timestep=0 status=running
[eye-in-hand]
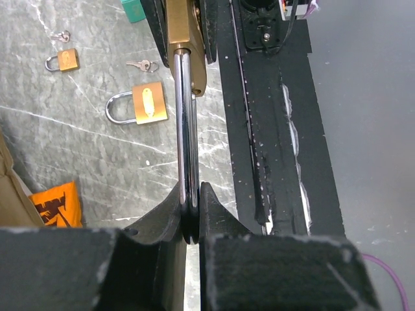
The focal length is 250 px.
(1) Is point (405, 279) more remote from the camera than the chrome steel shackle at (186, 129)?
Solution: Yes
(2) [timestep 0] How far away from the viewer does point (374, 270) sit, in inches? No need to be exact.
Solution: 15
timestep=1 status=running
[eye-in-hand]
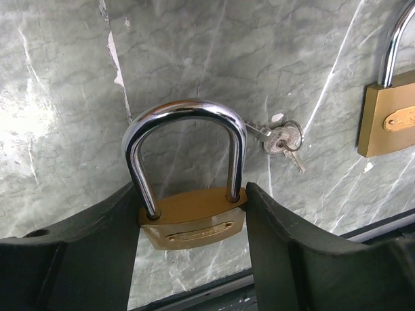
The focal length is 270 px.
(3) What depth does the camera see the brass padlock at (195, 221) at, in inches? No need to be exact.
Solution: 5
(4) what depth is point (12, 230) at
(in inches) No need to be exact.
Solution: 6
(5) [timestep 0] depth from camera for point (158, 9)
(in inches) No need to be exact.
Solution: 4
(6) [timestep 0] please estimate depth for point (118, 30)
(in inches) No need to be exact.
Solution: 18
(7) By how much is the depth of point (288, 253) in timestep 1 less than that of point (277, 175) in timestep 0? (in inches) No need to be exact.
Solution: 13
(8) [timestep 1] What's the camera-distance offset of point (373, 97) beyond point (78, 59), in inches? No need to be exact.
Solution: 2
